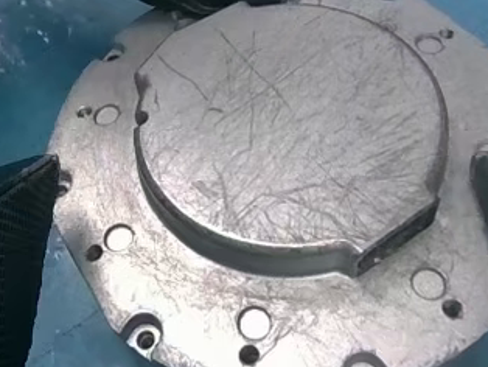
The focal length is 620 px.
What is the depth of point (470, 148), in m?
0.11
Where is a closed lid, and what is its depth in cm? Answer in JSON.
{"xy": [289, 129], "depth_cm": 11.0}
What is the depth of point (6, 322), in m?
0.08
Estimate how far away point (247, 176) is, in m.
0.11
